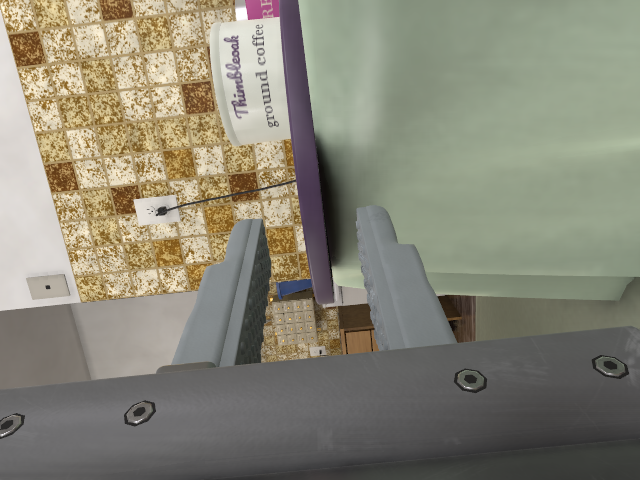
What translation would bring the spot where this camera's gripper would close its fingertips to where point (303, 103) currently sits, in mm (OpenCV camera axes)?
(-3, -50, 7)

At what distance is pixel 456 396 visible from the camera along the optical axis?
0.219ft

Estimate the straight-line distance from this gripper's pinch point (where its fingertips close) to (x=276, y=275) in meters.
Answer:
1.20

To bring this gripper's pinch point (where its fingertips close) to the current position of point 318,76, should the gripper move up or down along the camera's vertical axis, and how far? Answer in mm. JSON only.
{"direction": "up", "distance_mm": 51}

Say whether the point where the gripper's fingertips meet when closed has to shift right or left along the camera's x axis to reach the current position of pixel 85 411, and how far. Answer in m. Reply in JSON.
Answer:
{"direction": "left", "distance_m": 0.034}

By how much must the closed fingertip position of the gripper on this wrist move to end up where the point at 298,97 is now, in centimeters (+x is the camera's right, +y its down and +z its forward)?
(-0.5, -5.2, 0.7)

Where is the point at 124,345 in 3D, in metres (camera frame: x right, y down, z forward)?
(-1.489, 0.804, 3.506)

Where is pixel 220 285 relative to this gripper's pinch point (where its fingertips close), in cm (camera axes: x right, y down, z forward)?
(-2.4, 1.3, -4.1)

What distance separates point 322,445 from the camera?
6.2 cm

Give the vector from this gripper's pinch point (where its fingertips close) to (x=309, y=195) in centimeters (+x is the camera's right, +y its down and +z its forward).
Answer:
(-0.1, -1.6, 1.3)

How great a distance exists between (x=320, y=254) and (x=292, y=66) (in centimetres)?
7.4

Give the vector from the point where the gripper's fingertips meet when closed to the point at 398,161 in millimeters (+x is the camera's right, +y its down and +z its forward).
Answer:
(34, -31, 21)

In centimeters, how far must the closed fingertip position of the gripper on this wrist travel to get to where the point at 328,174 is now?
3.8

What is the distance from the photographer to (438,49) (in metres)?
0.13

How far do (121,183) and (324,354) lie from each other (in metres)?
2.55

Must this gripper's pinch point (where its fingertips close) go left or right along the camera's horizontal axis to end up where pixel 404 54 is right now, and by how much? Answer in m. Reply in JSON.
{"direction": "right", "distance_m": 0.028}

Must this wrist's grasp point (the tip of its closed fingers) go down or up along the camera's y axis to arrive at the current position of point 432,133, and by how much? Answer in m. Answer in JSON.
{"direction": "up", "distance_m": 0.037}

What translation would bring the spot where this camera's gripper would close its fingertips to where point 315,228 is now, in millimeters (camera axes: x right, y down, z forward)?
(1, -4, 20)

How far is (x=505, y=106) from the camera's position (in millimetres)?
153
